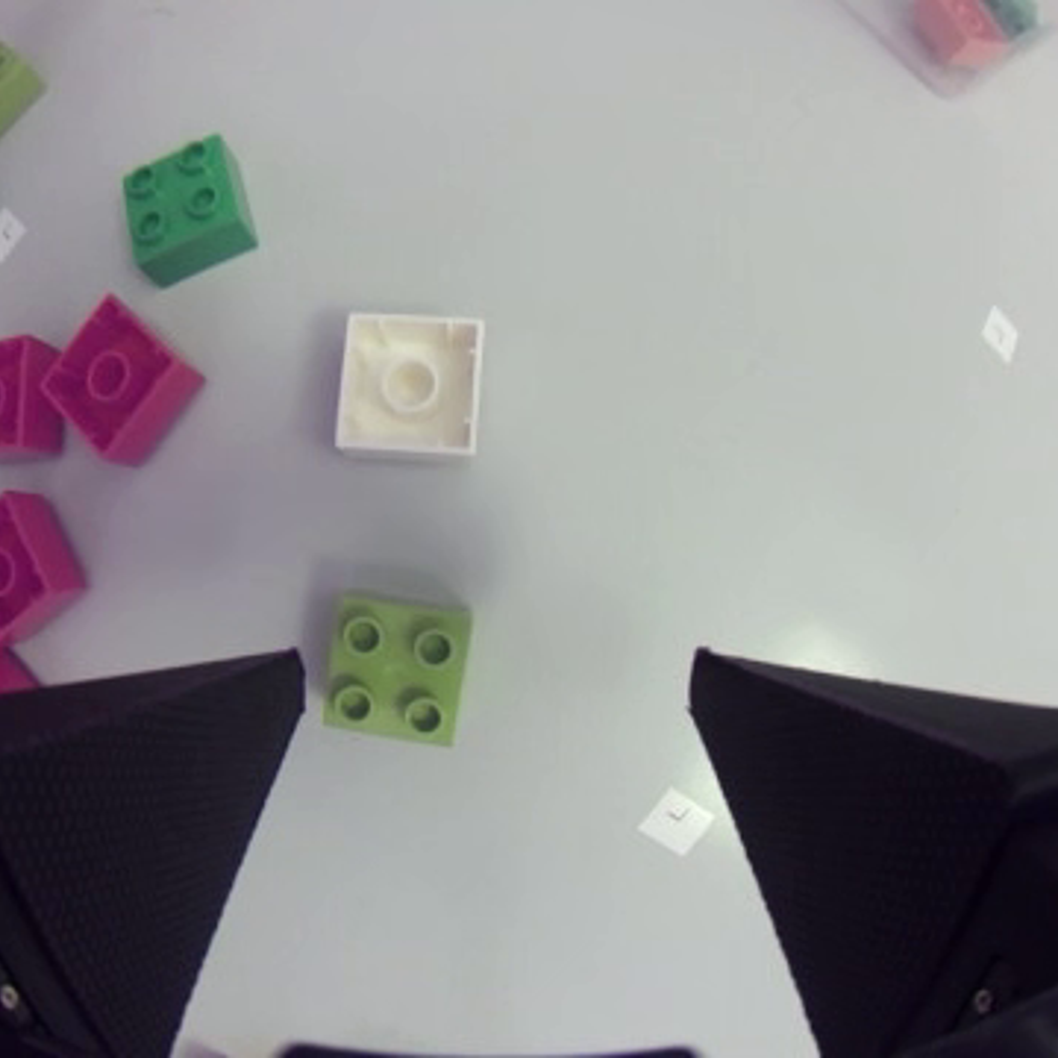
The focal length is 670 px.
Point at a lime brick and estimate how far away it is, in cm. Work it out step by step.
Position in the image: (398, 668)
Opposite edges: (331, 657), (462, 677)
Apparent span = √((462 − 331)² + (677 − 657)²) = 133 px
Physical span ≈ 3.0 cm
Distance from the camera = focal length × physical span ÷ apparent span = 670 × 3.0 ÷ 133 = 15.1 cm
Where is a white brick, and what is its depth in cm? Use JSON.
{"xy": [409, 383], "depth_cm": 15.1}
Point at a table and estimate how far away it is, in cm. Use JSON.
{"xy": [856, 383], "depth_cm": 17.9}
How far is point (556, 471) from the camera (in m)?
0.17
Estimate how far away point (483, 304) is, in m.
0.17
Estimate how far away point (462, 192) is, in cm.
17.6
